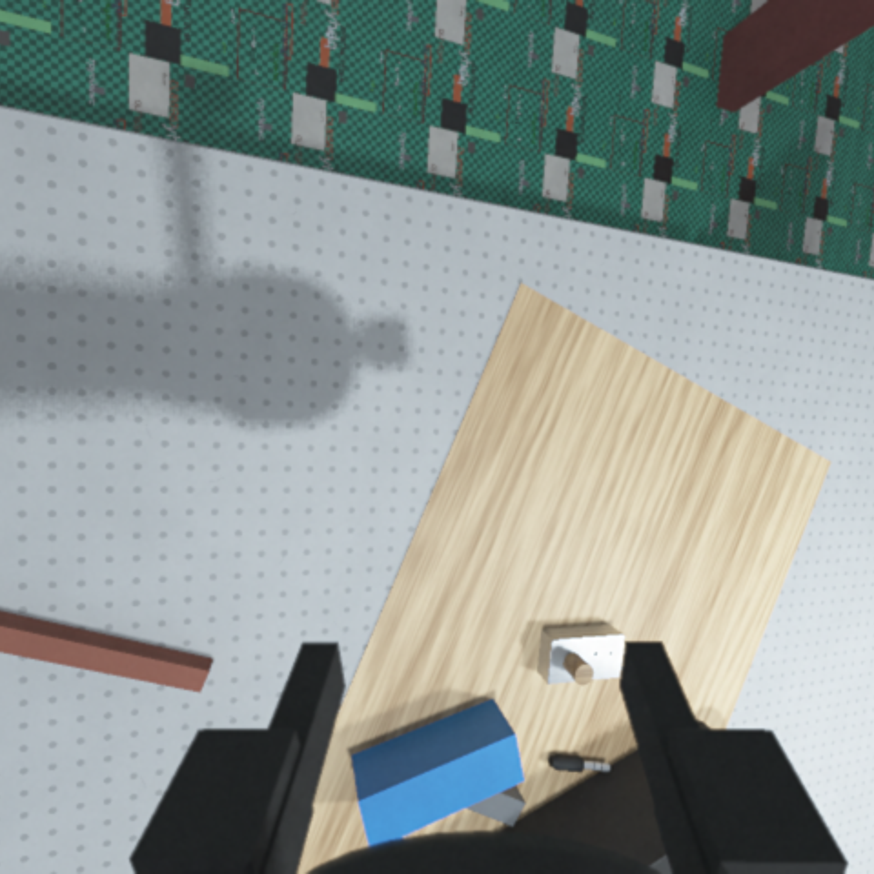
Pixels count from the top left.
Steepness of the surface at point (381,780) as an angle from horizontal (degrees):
89
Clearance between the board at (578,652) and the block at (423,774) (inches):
1.6
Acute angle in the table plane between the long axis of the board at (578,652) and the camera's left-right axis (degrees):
5
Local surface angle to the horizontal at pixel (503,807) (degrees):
1
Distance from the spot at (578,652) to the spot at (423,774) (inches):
5.8
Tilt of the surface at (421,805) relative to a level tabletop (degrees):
0
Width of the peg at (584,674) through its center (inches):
0.7
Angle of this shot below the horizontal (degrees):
74
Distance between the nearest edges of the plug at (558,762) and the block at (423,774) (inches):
1.9
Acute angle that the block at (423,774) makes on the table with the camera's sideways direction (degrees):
11
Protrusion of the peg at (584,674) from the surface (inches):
0.7
